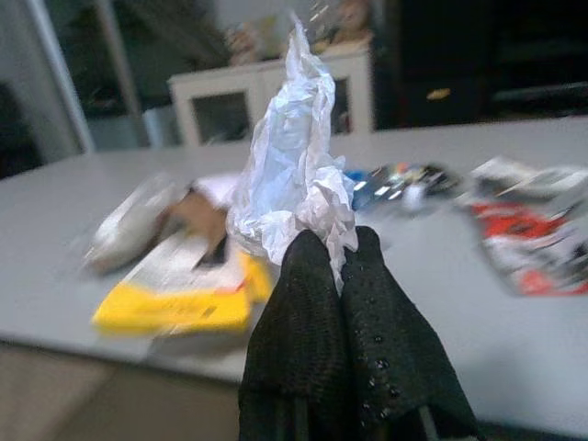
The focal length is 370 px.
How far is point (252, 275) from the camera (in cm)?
27.2
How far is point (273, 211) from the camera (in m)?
0.125
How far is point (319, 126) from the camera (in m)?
0.136
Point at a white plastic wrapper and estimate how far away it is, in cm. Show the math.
Pixel: (125, 234)
Edges: (93, 269), (174, 183)
Apparent span = √((174 - 93)² + (269 - 183)²) = 118 px
Actual span ≈ 11.7 cm
Depth = focal length × actual span / apparent span = 370 × 11.7 / 118 = 36.7 cm
